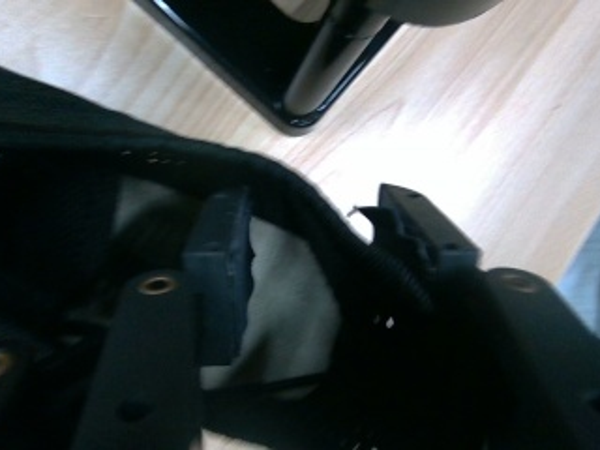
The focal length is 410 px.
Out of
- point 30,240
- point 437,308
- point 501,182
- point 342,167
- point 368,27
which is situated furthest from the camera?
point 501,182

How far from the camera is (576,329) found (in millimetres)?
63

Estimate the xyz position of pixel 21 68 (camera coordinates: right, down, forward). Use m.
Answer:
(-0.114, -0.064, 0.162)

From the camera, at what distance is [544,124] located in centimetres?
22.3

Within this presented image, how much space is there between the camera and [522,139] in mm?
219

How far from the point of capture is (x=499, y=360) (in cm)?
6.1

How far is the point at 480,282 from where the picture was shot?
76 millimetres

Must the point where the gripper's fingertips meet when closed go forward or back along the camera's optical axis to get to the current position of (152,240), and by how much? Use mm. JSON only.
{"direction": "forward", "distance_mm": 60}

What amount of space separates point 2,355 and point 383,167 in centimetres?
17.0

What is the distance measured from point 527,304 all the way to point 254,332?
127 millimetres

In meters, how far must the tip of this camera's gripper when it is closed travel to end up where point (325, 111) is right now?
0.087

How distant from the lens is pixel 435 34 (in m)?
0.210

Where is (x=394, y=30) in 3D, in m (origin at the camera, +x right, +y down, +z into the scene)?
(0.046, -0.095, 0.200)

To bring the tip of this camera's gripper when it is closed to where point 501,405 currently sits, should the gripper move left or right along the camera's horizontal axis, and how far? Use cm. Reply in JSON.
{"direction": "right", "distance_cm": 2.9}

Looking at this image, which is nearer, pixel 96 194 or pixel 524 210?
pixel 96 194

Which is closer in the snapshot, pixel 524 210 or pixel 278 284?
pixel 278 284

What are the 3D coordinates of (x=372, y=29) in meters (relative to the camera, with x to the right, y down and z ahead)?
(0.020, -0.054, 0.112)

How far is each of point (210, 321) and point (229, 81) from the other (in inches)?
5.00

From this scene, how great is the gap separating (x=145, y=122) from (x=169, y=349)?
0.445ft

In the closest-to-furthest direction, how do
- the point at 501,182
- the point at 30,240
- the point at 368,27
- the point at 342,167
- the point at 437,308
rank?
the point at 437,308 → the point at 368,27 → the point at 30,240 → the point at 342,167 → the point at 501,182

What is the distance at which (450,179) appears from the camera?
206mm

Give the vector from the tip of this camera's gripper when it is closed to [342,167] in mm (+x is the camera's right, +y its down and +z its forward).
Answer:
(19, -22, 85)

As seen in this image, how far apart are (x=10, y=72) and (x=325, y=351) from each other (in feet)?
0.572

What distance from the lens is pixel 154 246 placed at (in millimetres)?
168

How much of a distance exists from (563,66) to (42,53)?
26.1 cm

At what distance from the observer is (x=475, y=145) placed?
0.211 metres

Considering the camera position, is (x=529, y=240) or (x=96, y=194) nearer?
(x=96, y=194)
